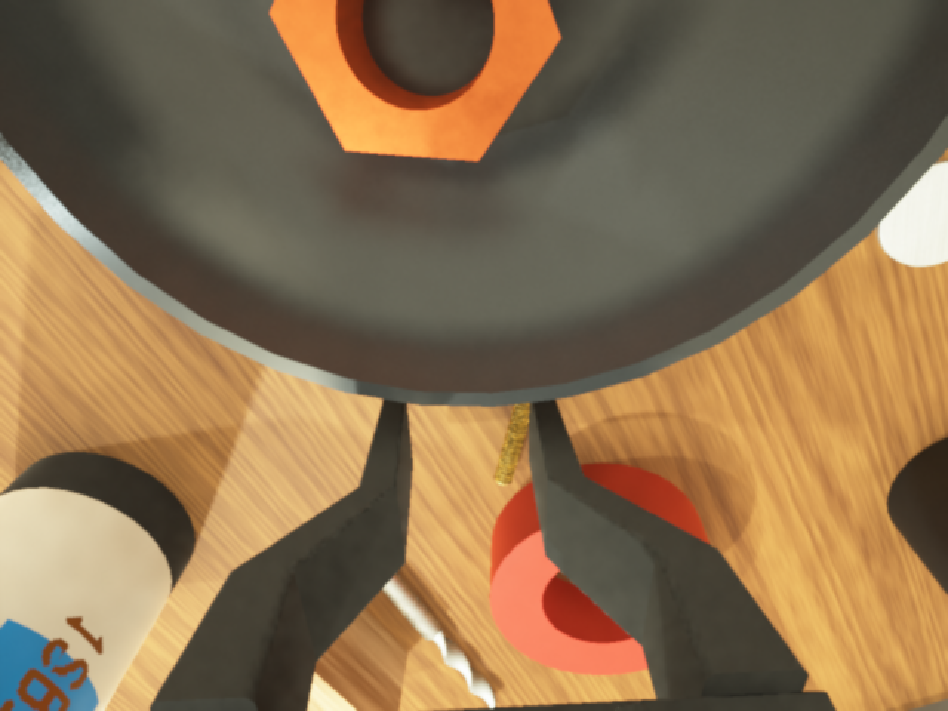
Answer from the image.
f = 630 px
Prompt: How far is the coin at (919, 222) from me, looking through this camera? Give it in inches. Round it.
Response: 5

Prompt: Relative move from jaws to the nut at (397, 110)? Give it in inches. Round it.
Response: 0 to the left / 3 up / 0 back

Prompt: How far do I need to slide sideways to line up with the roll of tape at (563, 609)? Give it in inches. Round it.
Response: 1 to the right

